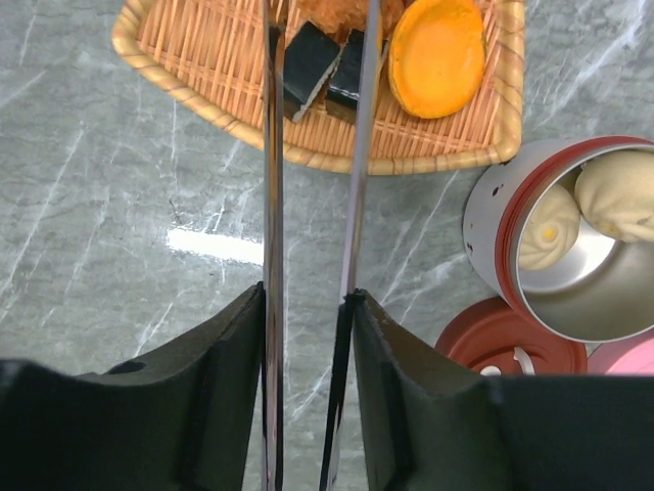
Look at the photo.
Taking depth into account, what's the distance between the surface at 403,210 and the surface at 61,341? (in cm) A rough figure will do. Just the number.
27
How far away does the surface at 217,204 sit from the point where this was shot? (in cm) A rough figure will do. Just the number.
28
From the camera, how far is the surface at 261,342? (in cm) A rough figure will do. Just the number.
13
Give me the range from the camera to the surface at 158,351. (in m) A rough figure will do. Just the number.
0.09
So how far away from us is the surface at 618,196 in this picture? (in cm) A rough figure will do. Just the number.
21
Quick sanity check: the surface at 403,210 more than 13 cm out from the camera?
Yes.
